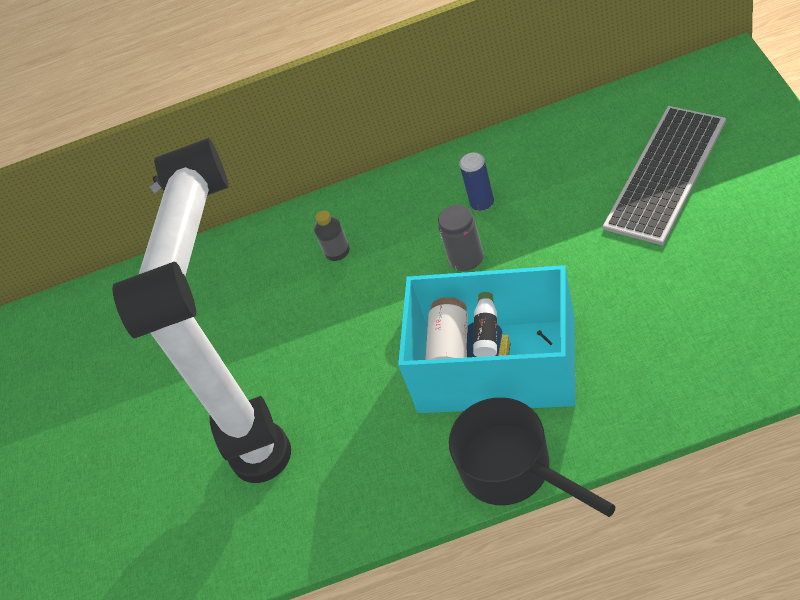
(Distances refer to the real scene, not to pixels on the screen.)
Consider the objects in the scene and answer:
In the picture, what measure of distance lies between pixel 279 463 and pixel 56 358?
0.63 meters

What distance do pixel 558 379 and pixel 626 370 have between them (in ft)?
0.55

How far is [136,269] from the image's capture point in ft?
8.54

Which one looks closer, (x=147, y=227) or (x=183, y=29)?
(x=147, y=227)

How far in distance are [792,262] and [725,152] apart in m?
0.32

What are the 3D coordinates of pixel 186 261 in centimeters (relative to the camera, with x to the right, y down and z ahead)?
(-34.1, -6.1, 184.4)

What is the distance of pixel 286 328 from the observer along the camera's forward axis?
2407 mm

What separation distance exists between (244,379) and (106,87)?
2.15 meters

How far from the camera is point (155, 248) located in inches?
71.89

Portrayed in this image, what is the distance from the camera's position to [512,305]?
2231mm

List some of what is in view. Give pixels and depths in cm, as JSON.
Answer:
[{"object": "bottle", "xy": [485, 326], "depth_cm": 211.8}]

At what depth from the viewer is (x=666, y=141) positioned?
8.071 ft

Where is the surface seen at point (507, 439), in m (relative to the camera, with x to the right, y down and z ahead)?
(0.198, 0.257, 2.132)

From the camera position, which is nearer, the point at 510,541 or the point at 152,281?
the point at 152,281

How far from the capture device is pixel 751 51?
101.54 inches

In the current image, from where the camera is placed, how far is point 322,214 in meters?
2.42

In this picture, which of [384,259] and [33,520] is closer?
[33,520]

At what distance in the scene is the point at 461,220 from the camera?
2.30m
